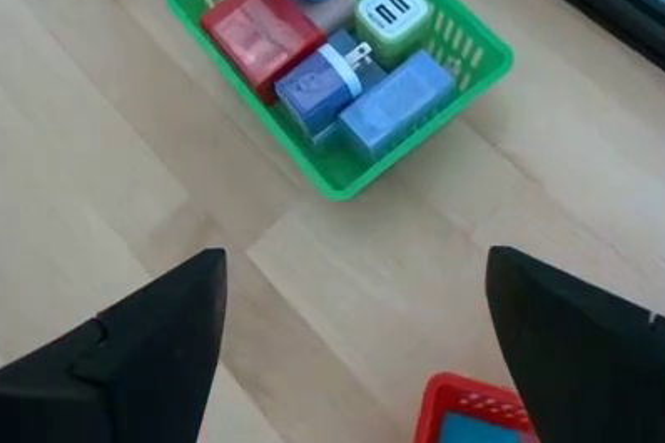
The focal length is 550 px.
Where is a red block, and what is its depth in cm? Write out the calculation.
Location: (259, 29)
Endpoints: (233, 63), (300, 9)
Apparent span = √((300 − 233)² + (63 − 9)²) = 86 px
Real span ≈ 4.4 cm
Distance = focal length × real span / apparent span = 550 × 4.4 / 86 = 28.1 cm
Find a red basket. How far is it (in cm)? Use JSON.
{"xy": [456, 393], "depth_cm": 23.1}
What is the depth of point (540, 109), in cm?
30.5
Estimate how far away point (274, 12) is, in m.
0.28
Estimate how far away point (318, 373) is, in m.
0.28
